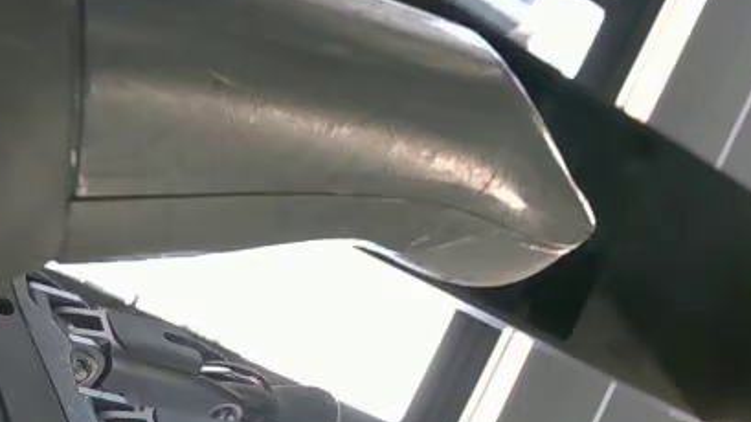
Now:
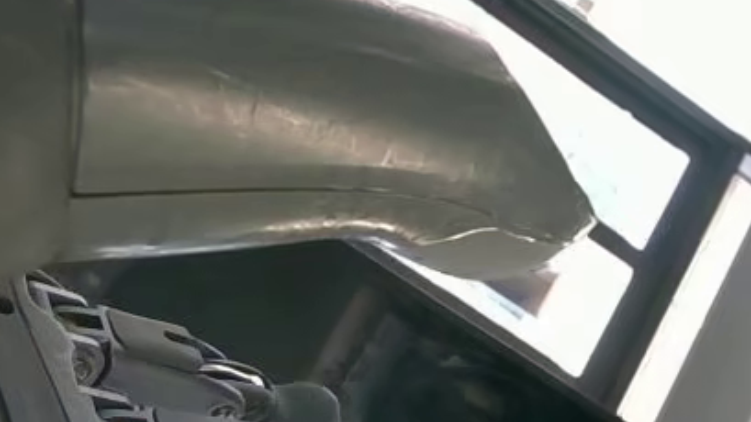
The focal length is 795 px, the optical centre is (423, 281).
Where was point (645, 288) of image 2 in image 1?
[617, 33]
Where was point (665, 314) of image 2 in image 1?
[637, 60]
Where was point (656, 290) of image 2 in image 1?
[628, 35]
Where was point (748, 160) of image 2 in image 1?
out of view
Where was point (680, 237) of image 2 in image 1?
out of view
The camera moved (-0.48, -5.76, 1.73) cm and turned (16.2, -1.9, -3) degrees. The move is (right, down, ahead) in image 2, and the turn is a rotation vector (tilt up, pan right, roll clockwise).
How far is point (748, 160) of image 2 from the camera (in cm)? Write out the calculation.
Same point in image 1: out of view, so can't triangulate
Estimated depth ≈ 315.2 cm
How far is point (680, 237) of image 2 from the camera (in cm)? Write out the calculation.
Same point in image 1: out of view, so can't triangulate
Estimated depth ≈ 310.4 cm
